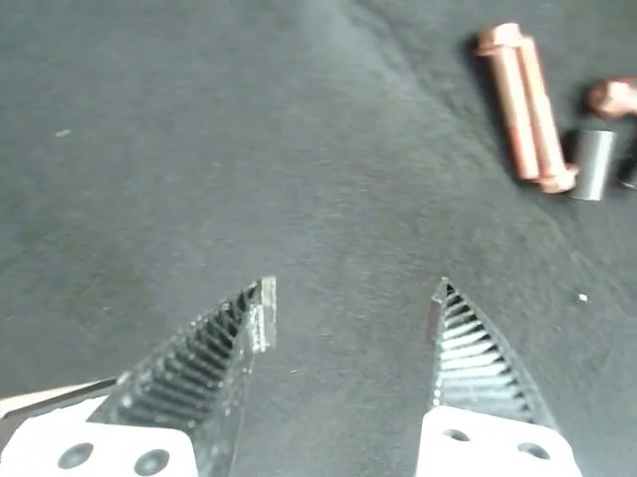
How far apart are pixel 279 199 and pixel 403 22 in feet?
0.315

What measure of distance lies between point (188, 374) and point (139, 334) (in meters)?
0.149

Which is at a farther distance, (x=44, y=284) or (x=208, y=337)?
(x=44, y=284)

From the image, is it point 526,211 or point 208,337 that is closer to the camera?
point 208,337

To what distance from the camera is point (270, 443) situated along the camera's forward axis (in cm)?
25.3

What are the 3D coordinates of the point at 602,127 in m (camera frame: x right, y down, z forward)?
(0.147, -0.052, 0.227)

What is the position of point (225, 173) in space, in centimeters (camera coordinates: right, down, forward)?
(-3.8, -2.7, 20.8)

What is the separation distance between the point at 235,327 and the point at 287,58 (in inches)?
5.29

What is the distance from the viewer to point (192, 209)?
21.1 centimetres

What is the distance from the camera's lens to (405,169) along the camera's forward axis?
21.9 cm

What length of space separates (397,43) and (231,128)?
0.273 ft

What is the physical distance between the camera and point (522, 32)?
20.9 cm

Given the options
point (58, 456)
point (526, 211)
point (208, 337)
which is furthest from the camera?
point (526, 211)

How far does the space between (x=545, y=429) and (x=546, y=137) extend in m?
0.170

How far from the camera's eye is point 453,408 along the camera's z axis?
83mm

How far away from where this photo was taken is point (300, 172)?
21.2cm

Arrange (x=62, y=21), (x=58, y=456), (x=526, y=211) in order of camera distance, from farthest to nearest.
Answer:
(x=526, y=211) → (x=62, y=21) → (x=58, y=456)

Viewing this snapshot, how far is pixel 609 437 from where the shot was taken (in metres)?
0.286

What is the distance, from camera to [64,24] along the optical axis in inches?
7.26

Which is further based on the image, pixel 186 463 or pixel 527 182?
pixel 527 182

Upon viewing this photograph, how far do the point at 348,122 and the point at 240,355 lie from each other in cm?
13.6

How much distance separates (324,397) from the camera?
24.9 cm

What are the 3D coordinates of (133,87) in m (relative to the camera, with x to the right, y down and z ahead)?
(-0.075, -0.061, 0.194)
